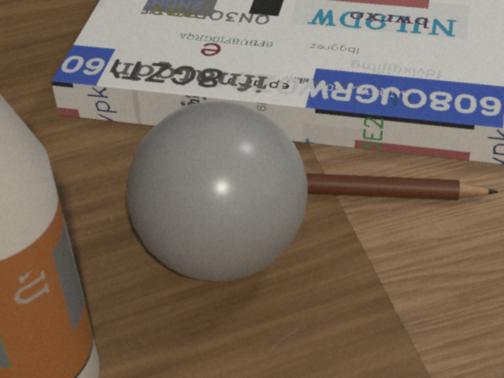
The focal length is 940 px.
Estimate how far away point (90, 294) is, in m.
0.358
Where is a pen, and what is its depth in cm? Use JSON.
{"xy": [393, 187], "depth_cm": 38.3}
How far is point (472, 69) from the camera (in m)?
0.415
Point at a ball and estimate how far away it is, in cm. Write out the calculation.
Location: (216, 190)
Endpoints: (127, 190), (306, 190)
Apparent size = 306 - 127 = 179 px
True size ~ 6.4 cm
Distance = focal length * true size / apparent size = 940 * 6.4 / 179 = 33.6 cm
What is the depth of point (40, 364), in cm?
29.5
